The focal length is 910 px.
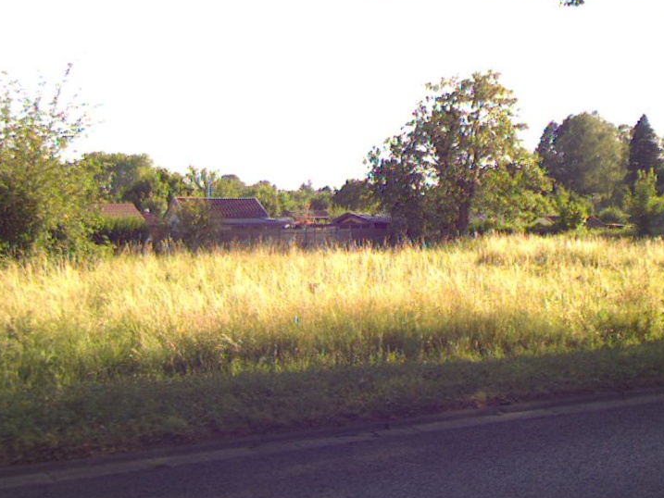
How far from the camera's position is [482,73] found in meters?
60.6

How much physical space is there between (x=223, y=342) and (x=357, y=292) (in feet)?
10.3

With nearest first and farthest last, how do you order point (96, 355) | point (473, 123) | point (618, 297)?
point (96, 355), point (618, 297), point (473, 123)

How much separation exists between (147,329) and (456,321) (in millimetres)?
5748

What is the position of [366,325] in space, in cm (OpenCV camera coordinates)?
(63, 133, 1678)

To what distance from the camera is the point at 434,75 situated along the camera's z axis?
61.2 metres

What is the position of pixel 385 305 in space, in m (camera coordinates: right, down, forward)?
(1.01, 1.02, 17.29)

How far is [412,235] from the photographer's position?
54.0 meters

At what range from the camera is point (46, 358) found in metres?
14.2

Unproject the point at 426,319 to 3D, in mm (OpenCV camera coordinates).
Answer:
(1764, 1268, 17221)

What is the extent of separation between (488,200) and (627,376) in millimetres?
50754

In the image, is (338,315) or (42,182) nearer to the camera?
(338,315)

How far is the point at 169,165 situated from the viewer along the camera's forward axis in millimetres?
60584

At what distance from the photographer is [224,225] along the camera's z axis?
162ft

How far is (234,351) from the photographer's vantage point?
1492cm

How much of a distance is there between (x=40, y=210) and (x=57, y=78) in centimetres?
523

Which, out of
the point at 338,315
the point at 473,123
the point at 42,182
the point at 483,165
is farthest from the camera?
the point at 473,123

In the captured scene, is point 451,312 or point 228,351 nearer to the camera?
point 228,351

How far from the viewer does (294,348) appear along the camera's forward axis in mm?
15506

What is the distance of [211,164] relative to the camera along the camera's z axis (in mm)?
69604

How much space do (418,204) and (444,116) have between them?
555 cm

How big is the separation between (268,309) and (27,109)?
20948 millimetres

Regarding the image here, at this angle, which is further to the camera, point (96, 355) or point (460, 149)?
point (460, 149)
